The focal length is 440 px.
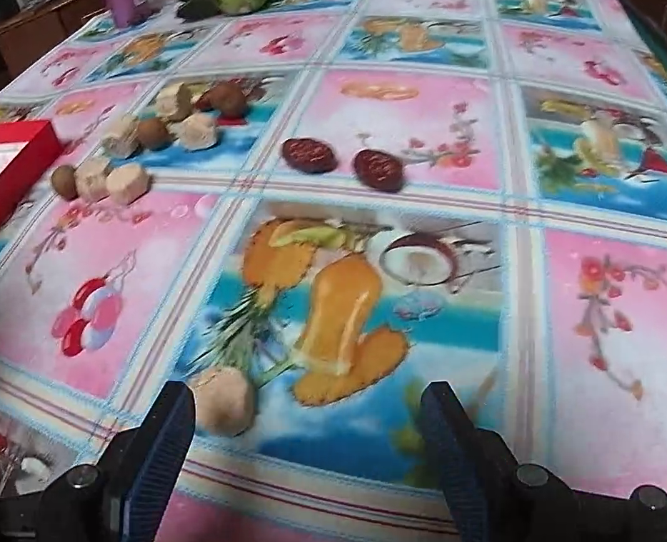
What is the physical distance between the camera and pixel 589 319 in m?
0.161

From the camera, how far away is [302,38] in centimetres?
37.1

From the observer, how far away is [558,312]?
16.5 cm

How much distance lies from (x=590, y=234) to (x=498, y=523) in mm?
170

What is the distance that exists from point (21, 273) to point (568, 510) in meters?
0.273

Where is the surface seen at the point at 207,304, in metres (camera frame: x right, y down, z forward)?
(-0.055, 0.015, 0.185)

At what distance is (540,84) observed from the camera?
28.5cm

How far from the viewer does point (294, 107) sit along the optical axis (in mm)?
286

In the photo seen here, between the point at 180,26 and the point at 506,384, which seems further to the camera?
the point at 180,26

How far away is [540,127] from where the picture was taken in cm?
24.9

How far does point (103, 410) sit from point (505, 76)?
0.334 m

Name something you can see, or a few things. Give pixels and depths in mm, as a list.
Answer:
- red-rimmed white tray [20,181]: 259 mm

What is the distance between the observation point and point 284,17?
0.425 m

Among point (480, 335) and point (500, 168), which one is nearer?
point (480, 335)

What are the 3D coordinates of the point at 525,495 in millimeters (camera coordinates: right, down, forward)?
(36, 41, 69)

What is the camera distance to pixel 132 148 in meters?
0.266

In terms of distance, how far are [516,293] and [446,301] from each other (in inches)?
1.22

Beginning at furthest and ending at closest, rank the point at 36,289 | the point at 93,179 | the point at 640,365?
the point at 93,179 > the point at 36,289 > the point at 640,365
